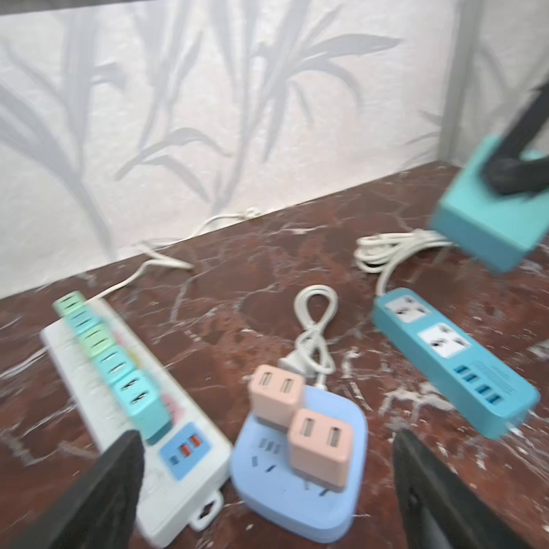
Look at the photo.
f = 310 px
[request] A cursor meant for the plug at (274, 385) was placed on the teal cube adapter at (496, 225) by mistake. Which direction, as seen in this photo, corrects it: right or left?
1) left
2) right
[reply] 1
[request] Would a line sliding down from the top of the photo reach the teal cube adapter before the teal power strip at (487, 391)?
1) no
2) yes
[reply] 2
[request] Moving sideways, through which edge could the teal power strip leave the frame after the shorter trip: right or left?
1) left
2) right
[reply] 2
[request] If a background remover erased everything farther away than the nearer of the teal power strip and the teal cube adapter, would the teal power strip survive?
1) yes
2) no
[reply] 2
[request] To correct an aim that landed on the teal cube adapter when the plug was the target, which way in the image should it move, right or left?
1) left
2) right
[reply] 1
